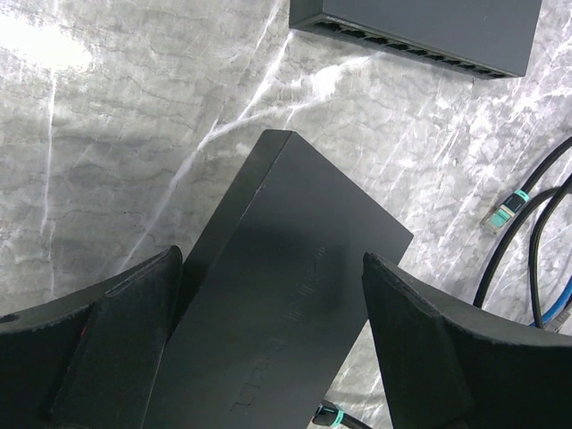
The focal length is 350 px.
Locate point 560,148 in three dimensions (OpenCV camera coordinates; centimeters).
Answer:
(23.4, -5.8, 29.3)

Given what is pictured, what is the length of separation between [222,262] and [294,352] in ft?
0.207

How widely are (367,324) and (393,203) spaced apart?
83mm

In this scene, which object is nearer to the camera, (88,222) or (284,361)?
(88,222)

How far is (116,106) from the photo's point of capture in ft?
0.421

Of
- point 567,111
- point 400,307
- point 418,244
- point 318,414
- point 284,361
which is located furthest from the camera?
point 567,111

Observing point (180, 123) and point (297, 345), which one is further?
point (297, 345)

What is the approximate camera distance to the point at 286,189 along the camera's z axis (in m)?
0.144

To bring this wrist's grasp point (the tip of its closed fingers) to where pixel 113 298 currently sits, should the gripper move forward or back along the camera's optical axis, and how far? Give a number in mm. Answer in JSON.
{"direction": "back", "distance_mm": 57}

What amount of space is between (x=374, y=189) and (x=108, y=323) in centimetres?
15.8

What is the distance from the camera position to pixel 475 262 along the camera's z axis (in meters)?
0.283

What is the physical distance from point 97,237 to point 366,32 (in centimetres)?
14.2

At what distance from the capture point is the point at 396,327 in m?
0.104

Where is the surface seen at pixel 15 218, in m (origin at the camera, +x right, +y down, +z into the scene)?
(-0.094, 0.001, 0.120)

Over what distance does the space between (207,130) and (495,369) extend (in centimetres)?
12.9

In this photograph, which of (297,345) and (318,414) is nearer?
(297,345)

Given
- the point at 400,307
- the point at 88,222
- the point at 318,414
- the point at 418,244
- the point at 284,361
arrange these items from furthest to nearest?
the point at 418,244, the point at 318,414, the point at 284,361, the point at 88,222, the point at 400,307

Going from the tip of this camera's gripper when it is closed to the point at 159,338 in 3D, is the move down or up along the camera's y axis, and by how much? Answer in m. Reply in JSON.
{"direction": "down", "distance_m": 0.026}

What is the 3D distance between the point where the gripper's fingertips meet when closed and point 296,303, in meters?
0.027

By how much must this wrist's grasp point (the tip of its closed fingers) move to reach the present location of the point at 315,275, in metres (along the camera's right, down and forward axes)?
(0.020, 0.010, 0.013)

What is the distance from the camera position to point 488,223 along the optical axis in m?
0.272

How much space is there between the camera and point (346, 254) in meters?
0.169

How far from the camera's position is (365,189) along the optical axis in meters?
0.202

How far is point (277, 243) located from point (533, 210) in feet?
0.890

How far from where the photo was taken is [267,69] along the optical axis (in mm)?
155

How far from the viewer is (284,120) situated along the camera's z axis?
165 millimetres

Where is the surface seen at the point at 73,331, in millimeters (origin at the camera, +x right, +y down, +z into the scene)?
(-46, 25, 75)
